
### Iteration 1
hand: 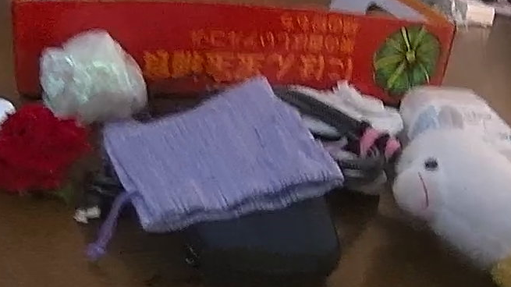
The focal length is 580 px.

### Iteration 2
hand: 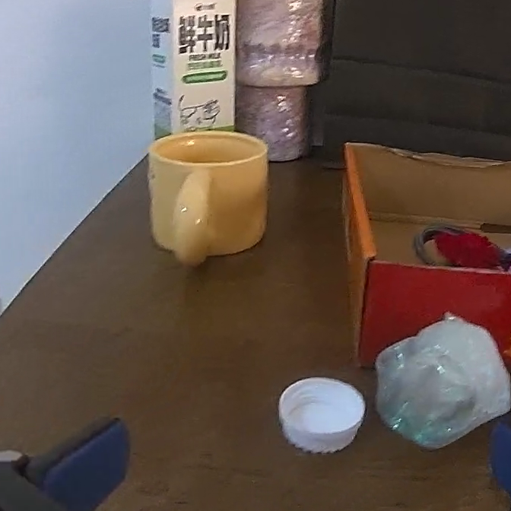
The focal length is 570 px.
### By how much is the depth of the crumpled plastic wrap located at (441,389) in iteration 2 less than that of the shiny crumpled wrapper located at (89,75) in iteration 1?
73 mm

